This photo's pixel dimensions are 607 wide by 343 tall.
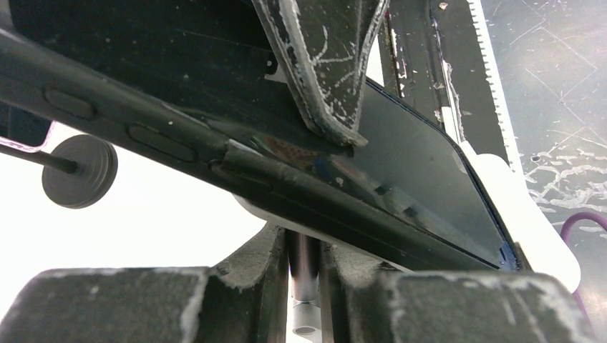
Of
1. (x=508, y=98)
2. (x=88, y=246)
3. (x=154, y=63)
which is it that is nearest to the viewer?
(x=154, y=63)

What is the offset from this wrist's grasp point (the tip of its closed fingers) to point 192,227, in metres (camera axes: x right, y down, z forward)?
(-0.154, 0.055, 0.264)

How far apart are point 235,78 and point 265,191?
28 millimetres

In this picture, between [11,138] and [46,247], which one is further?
[46,247]

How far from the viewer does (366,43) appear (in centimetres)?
8.7

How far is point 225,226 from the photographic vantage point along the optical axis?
0.407 metres

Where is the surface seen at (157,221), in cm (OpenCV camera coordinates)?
(-20.7, 6.8, 42.3)

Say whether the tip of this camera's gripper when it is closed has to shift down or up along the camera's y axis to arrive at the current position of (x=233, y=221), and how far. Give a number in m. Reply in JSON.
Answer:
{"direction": "down", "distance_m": 0.047}

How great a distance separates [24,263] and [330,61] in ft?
1.871

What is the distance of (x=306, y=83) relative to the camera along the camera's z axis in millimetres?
71

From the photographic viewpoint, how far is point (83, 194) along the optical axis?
43.8 cm

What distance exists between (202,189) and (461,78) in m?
0.380

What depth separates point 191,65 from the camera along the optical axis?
0.069 meters

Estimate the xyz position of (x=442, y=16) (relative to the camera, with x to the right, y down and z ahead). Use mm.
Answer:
(190, -222, 438)

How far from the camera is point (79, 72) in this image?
0.174ft

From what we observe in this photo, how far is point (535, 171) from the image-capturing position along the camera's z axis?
366mm

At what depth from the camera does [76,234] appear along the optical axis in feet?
1.434

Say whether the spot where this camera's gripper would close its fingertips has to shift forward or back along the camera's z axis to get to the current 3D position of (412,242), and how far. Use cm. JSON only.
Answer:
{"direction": "back", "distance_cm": 6.3}

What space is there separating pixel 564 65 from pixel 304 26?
47.3 centimetres

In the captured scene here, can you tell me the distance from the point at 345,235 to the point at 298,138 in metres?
0.028

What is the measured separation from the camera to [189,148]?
0.207ft

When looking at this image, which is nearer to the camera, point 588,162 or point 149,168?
point 588,162

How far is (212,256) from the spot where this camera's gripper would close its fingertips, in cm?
29.3

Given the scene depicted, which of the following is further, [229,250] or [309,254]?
[229,250]

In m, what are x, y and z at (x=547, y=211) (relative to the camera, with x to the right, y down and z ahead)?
(0.275, 0.045, 0.353)

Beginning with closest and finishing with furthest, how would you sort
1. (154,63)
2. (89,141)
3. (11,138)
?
(154,63) < (11,138) < (89,141)

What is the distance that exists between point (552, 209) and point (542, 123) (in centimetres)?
10.7
